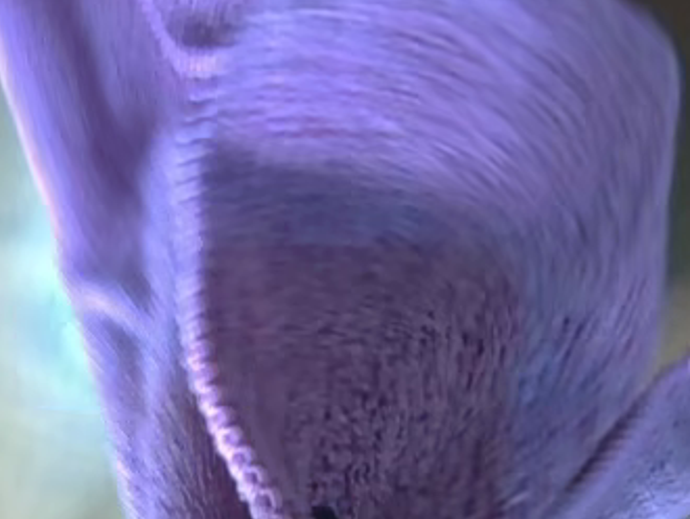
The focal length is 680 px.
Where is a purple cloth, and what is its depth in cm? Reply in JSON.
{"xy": [348, 124], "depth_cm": 18.1}
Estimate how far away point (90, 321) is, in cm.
24.1
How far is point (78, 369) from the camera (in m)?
0.258
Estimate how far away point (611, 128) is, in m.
0.173
